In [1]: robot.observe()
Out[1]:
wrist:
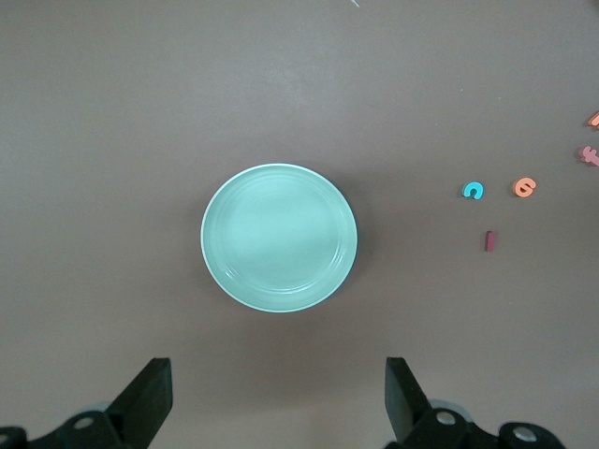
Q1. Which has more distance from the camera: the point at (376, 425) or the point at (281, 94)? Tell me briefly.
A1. Farther: the point at (376, 425)

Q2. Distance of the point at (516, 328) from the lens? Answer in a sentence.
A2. The point at (516, 328) sits about 52.8 cm away.

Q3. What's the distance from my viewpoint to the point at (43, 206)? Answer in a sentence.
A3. I'd estimate 46.3 cm.

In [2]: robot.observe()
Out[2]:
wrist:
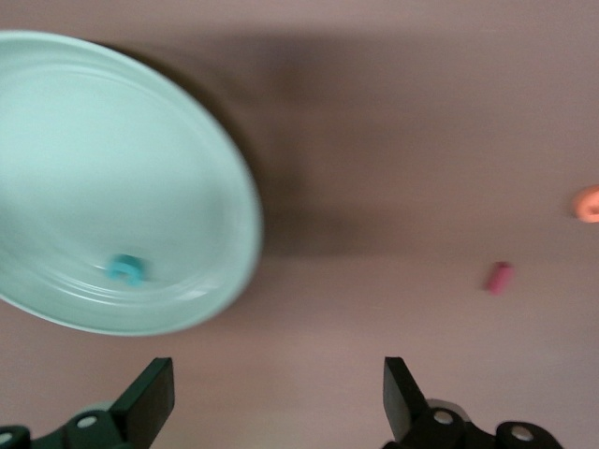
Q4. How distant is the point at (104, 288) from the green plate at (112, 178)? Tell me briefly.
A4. About 9.0 cm apart.

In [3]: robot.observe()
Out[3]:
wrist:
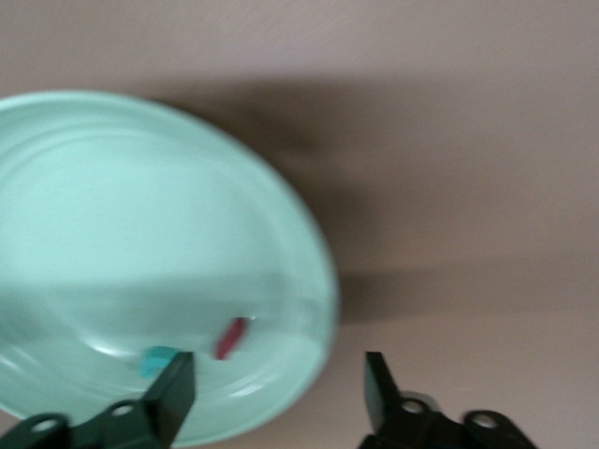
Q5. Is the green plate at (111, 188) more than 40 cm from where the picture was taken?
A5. No.

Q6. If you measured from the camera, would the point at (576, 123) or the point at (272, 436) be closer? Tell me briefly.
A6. The point at (576, 123).

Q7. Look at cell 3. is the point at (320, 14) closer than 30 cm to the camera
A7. Yes.

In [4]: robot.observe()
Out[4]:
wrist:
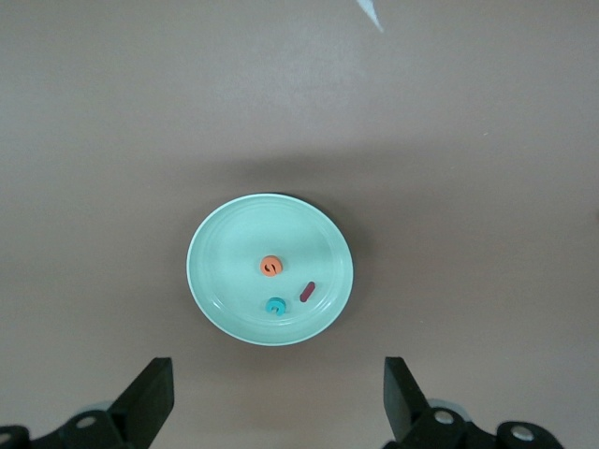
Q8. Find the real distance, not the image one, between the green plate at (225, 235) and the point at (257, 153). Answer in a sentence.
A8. It comes to 10.5 cm.

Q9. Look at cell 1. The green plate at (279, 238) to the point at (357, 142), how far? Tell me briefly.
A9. roughly 15.8 cm

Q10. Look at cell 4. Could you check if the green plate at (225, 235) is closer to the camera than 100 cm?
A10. Yes.

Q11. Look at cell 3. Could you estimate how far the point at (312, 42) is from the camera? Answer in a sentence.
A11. It's 14.6 cm away.

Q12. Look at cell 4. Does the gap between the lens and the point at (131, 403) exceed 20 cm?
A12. No.

